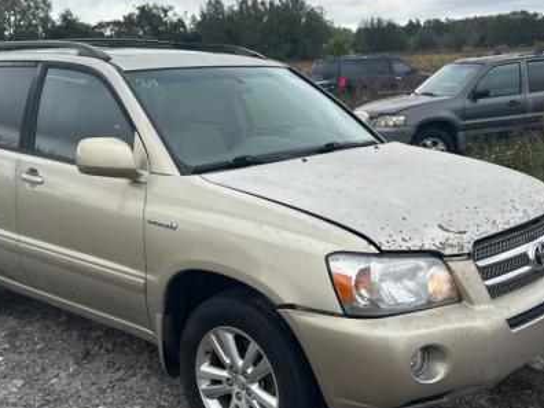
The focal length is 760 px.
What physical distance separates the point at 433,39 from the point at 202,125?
178 ft

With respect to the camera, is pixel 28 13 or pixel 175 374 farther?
pixel 28 13

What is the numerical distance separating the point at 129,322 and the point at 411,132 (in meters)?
7.10

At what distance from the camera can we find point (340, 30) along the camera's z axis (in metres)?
65.4

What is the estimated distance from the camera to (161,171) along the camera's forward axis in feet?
11.5

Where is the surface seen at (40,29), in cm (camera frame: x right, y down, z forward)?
(-1470, -1108, 4859)

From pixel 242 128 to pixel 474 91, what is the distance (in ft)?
24.3

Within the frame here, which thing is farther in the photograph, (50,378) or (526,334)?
(50,378)

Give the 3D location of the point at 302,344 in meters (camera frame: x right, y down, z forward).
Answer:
(0.12, 0.54, 2.93)

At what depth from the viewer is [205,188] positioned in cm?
334

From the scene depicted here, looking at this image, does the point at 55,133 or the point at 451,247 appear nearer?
the point at 451,247

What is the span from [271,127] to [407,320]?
1.60 metres

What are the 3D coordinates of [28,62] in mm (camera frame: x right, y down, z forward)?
(-1430, -830, 4490)

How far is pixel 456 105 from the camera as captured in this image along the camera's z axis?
10490 mm

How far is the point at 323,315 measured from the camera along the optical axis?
9.36 ft

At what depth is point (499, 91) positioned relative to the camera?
10.8 m

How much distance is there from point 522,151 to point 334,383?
23.9 ft

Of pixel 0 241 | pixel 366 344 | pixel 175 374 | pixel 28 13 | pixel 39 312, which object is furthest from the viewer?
pixel 28 13

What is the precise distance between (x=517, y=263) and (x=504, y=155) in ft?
21.8

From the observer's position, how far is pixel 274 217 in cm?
307

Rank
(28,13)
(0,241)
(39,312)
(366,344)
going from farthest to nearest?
1. (28,13)
2. (39,312)
3. (0,241)
4. (366,344)

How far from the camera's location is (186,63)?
13.8 feet

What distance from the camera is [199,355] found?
3385mm
